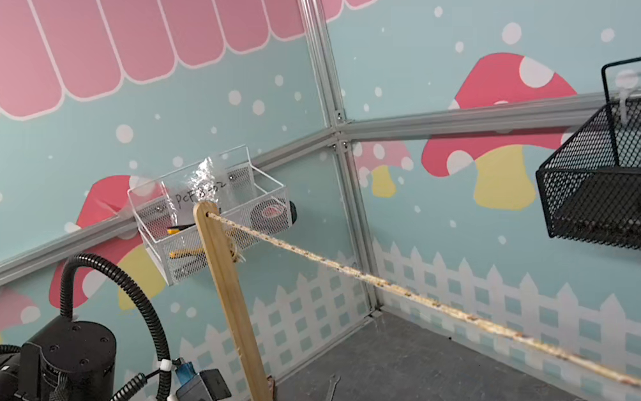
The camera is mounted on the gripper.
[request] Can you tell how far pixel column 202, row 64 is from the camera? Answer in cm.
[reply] 82.1cm
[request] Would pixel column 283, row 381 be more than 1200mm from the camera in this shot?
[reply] No
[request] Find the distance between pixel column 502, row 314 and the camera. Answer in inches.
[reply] 32.9in
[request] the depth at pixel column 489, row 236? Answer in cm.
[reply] 80.4cm
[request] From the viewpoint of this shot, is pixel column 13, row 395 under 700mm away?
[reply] Yes
